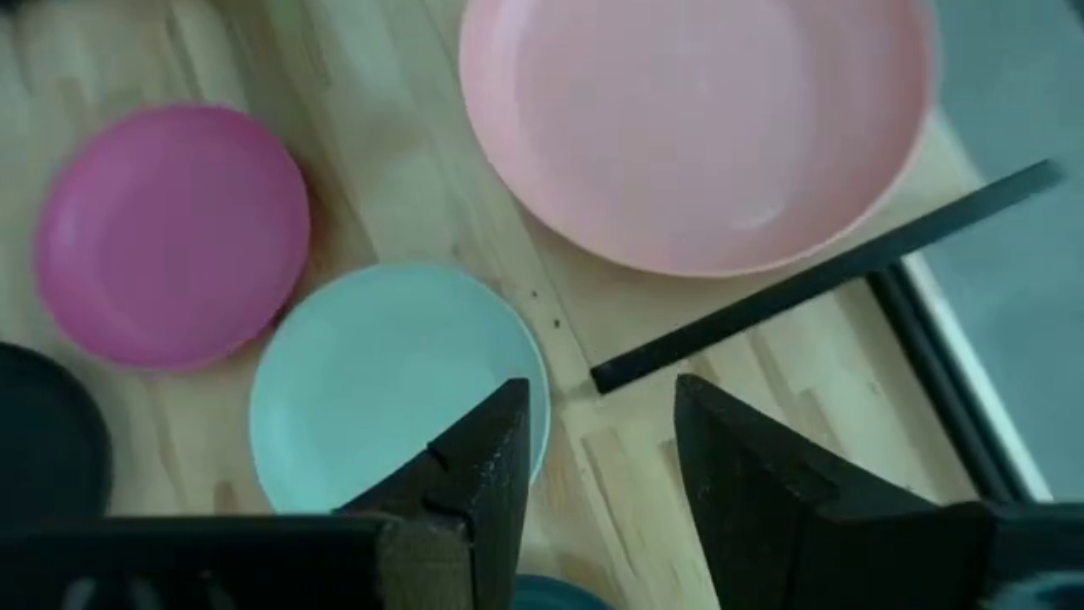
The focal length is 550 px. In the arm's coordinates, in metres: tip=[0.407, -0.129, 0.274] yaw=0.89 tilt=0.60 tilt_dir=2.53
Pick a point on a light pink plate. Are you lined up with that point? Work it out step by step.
Light pink plate: pixel (698, 126)
Going straight down, the gripper lands at: (589, 427)
Error right in the image: about 0.049 m
Error up in the image: about 0.126 m
Image right, in the arm's axes = (cos(yaw), sin(yaw)) = (cos(0.89), sin(0.89)) = (0.629, 0.777)
Image up, in the arm's axes = (-sin(yaw), cos(yaw)) = (-0.777, 0.629)
Move = error right * image right + error up * image up = 0.049 * (0.629, 0.777) + 0.126 * (-0.777, 0.629) = (-0.067, 0.117) m
Target = tip + move = (0.407, -0.129) + (-0.067, 0.117) = (0.340, -0.012) m
Length of the move = sqrt((-0.067)^2 + 0.117^2) = 0.135 m
Lined up (within 0.02 m)? 0.135 >= 0.02, so no
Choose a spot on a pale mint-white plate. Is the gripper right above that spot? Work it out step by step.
Pale mint-white plate: pixel (403, 341)
Going straight down, the gripper lands at: (589, 427)
Error right in the image: about -0.129 m
Error up in the image: about 0.059 m
Image right, in the arm's axes = (cos(yaw), sin(yaw)) = (cos(0.89), sin(0.89)) = (0.629, 0.777)
Image up, in the arm's axes = (-sin(yaw), cos(yaw)) = (-0.777, 0.629)
Move = error right * image right + error up * image up = -0.129 * (0.629, 0.777) + 0.059 * (-0.777, 0.629) = (-0.127, -0.063) m
Target = tip + move = (0.407, -0.129) + (-0.127, -0.063) = (0.280, -0.192) m
Length of the move = sqrt((-0.127)^2 + (-0.063)^2) = 0.142 m
Lined up (within 0.02 m)? 0.142 >= 0.02, so no
